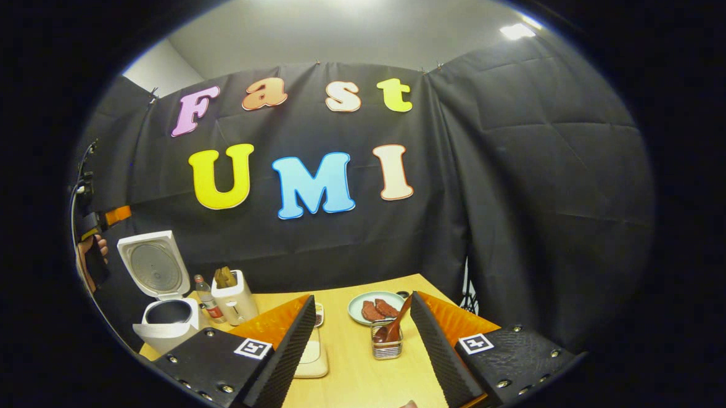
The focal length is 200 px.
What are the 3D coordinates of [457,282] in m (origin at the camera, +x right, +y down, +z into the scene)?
(0.519, 0.478, 0.911)

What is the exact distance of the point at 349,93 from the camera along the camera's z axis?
0.888 m

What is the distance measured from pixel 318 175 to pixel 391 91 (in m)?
0.698

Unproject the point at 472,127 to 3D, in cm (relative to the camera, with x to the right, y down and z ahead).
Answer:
(54.2, -43.5, 80.4)

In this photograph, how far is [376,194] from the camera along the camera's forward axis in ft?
3.002

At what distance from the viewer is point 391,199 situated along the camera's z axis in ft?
3.040

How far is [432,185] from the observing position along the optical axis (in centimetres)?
96.2

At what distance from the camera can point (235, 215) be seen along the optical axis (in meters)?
0.731

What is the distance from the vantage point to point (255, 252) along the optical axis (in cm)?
75.8

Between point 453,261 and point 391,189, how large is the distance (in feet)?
1.724

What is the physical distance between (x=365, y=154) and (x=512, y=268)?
901 mm

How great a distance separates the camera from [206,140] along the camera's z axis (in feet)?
2.160

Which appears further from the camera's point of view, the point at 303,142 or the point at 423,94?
the point at 423,94

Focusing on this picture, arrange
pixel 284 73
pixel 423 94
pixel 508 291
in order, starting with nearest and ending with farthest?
pixel 508 291
pixel 284 73
pixel 423 94

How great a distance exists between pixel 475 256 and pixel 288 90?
1.312 m

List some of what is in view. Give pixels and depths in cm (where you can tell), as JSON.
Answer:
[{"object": "wooden spoon", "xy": [393, 326], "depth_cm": 37.0}, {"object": "rice cooker", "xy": [164, 296]}, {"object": "plate", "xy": [357, 309], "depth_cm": 58.8}]

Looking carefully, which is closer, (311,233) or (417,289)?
(417,289)

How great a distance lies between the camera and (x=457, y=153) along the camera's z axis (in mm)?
899
